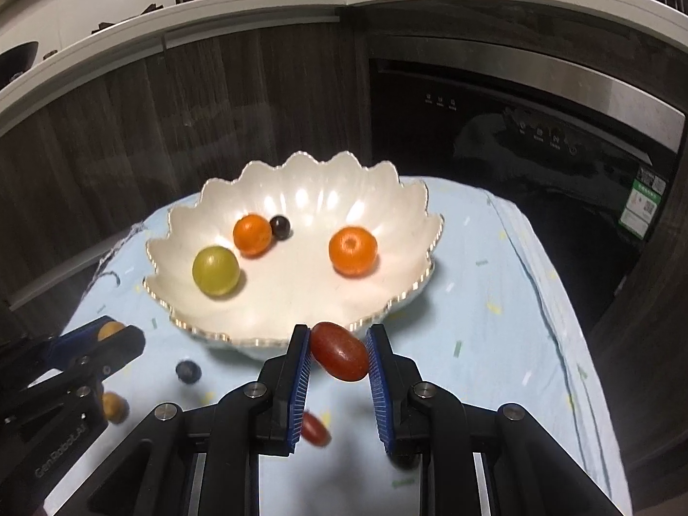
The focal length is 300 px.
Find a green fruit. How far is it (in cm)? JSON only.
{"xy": [215, 270], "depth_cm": 26.1}
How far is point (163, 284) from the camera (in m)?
0.23
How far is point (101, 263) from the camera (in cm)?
33.4
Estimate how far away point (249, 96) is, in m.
0.51
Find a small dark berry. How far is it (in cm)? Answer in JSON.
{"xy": [280, 227], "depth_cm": 33.3}
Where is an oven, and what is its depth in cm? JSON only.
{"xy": [528, 126], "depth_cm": 33.3}
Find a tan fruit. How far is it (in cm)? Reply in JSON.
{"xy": [113, 405], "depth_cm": 17.4}
